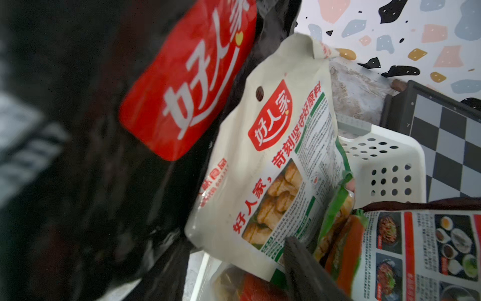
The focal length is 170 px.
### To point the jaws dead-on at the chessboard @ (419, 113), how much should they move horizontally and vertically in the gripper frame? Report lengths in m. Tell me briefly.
Translate 0.283m right and 0.018m up.

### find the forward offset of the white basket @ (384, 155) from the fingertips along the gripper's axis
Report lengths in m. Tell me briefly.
Around 0.143m forward.

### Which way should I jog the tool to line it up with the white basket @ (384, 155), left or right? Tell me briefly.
Right, I think.

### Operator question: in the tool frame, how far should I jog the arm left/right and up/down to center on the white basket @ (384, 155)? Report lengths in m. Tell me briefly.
You'd move 0.202m right and 0.021m down.

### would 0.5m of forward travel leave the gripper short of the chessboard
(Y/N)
N

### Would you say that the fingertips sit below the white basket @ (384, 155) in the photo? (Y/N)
Y.

